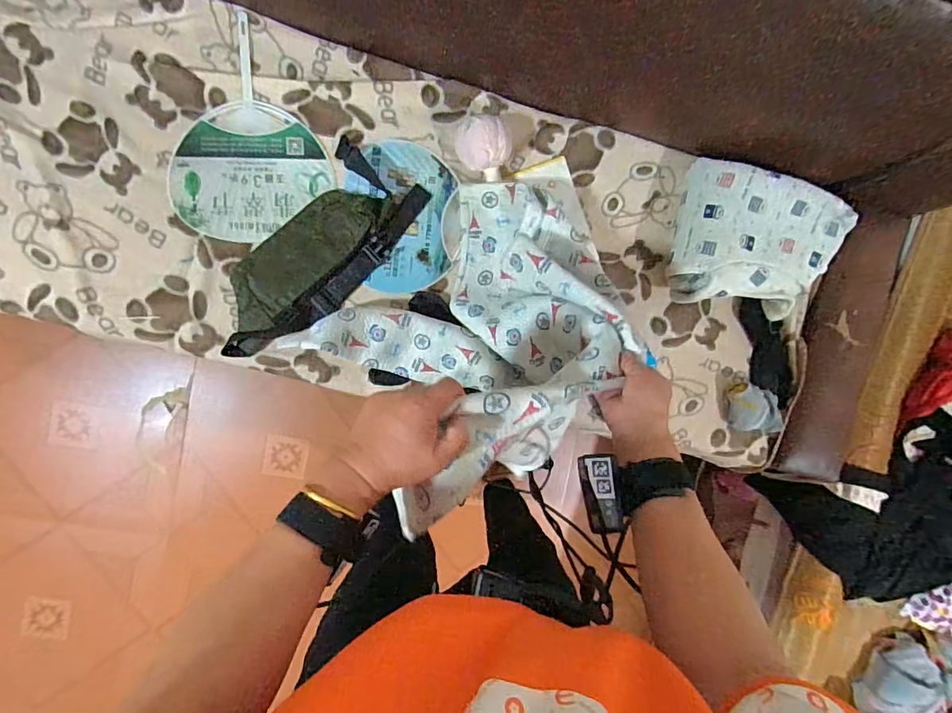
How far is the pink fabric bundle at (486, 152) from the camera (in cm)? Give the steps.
Endpoints: (487, 114), (487, 181)
Real size ≈ 10.0 cm
Size in pixels = 181 − 114 = 67 px
Focal length ≈ 470 px
Distance = focal length × real size ÷ size in pixels = 470 × 10.0 ÷ 67 = 70.1 cm
